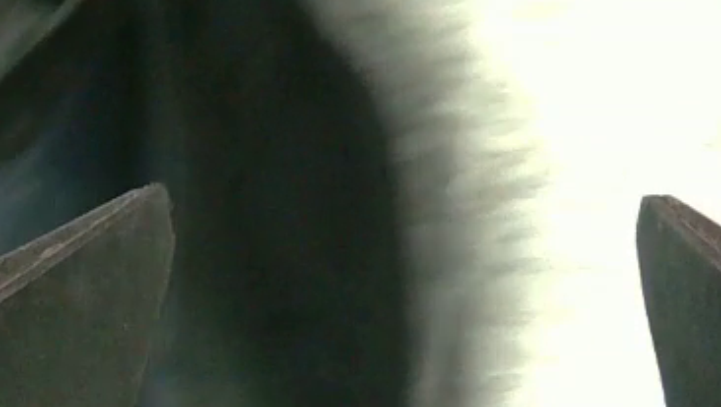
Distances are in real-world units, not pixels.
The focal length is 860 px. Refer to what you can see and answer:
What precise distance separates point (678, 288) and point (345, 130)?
211 mm

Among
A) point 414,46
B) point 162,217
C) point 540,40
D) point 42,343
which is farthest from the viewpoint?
point 414,46

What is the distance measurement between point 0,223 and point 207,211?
0.342ft

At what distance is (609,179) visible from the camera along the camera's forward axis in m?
0.256

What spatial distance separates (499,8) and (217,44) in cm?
11.4

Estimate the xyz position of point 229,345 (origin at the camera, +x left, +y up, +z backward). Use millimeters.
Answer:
(41, -44, -286)

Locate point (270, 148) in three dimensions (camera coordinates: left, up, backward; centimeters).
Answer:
(3.2, 2.1, -31.4)

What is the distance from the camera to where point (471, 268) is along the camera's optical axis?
11.83 inches

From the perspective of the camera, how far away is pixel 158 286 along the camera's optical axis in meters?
0.149

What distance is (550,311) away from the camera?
280 mm

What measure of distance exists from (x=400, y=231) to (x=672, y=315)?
0.200 meters

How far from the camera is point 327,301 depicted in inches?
12.09

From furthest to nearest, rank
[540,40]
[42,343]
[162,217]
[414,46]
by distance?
[414,46] > [540,40] > [162,217] > [42,343]

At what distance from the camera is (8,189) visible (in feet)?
1.156

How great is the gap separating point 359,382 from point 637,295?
10.3 centimetres

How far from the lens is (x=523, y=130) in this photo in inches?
10.83

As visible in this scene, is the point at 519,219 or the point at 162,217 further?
the point at 519,219

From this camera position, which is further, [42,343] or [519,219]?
[519,219]

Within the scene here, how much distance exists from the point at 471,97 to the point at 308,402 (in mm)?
115

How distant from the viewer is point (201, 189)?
30.3 cm

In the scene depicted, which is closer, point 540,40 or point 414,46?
point 540,40

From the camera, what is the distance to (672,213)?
0.415 feet

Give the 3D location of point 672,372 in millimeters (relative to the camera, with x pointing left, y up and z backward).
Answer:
(-46, -25, -125)
